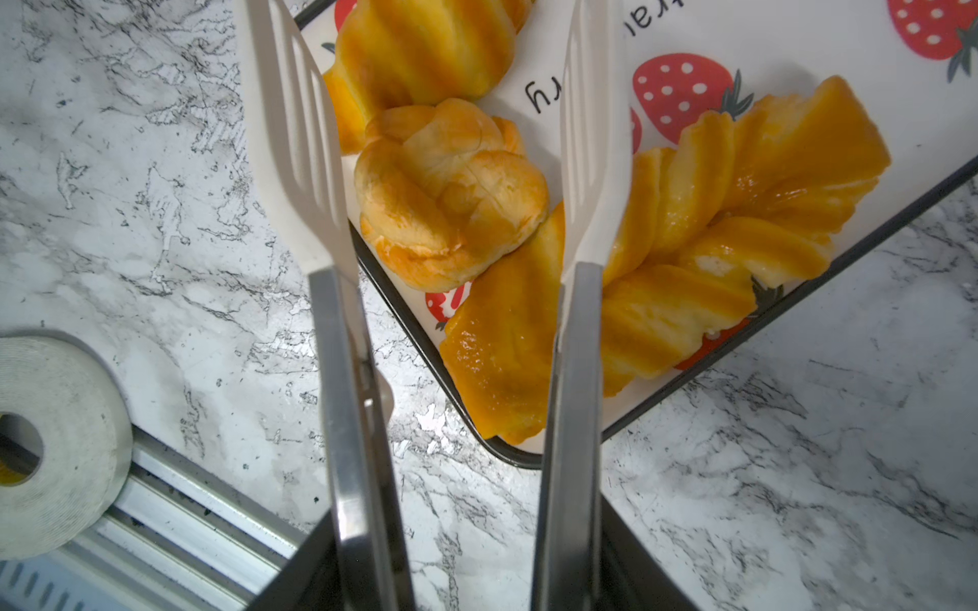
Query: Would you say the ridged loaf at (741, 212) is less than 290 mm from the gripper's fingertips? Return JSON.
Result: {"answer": true}
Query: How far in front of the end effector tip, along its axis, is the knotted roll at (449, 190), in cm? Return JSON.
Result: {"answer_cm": 9.7}
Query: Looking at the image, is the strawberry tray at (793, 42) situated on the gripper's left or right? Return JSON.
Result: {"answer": "right"}
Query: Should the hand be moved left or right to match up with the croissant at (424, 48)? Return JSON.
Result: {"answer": "left"}
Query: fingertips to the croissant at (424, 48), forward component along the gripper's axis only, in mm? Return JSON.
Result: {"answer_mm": 121}
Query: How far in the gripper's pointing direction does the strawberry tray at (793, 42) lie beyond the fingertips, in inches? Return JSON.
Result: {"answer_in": 6.3}
